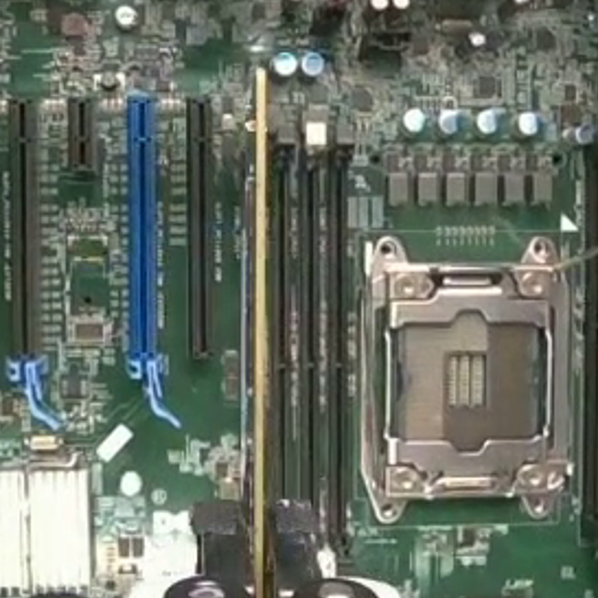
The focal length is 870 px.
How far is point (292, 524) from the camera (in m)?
0.14
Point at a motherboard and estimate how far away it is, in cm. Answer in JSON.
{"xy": [33, 150], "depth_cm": 30.4}
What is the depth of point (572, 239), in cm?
31.4
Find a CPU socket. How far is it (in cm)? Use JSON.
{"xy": [465, 342], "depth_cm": 31.0}
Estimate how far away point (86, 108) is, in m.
0.30
